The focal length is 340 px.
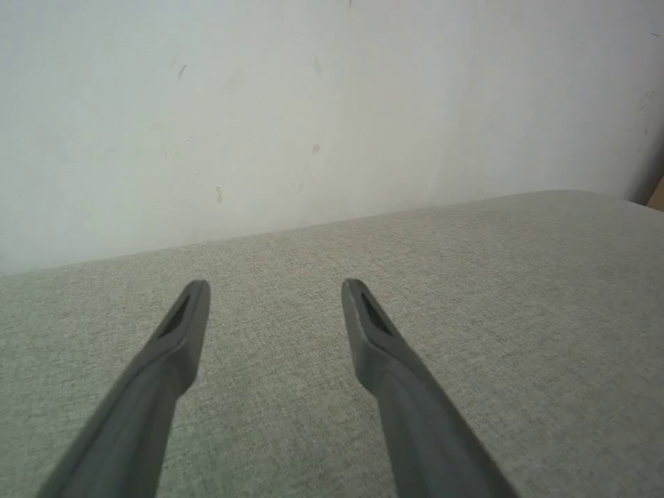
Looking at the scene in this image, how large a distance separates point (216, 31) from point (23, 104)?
0.180 metres

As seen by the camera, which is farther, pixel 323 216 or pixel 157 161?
pixel 323 216

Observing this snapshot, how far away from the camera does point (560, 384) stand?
6.22 inches

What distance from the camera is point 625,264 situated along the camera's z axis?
25.4 centimetres

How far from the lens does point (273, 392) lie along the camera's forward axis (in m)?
0.141

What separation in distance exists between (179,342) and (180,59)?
31.6cm

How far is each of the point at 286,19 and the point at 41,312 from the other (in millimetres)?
328

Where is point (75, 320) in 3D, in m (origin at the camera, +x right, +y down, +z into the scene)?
(-0.144, 0.041, 0.174)

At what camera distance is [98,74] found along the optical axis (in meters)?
0.267

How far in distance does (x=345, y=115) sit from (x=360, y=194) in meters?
0.113

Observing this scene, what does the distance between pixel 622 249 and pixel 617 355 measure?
13.8cm

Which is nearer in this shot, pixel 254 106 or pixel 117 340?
pixel 117 340

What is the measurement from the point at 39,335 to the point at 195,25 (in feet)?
0.927

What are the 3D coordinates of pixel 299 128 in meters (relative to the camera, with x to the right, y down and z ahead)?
(-0.038, -0.139, 0.388)

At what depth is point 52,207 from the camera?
29.7 cm

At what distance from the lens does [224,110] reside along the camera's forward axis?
1.102 ft

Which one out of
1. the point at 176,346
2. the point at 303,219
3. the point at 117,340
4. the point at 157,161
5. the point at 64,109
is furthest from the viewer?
the point at 303,219

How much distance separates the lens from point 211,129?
33.9cm

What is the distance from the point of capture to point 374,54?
389 millimetres

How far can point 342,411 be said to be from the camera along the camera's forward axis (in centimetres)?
13.6

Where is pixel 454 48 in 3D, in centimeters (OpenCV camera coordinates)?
(15.3, -25.3, 43.9)

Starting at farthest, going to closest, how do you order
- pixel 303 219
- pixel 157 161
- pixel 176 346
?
1. pixel 303 219
2. pixel 157 161
3. pixel 176 346
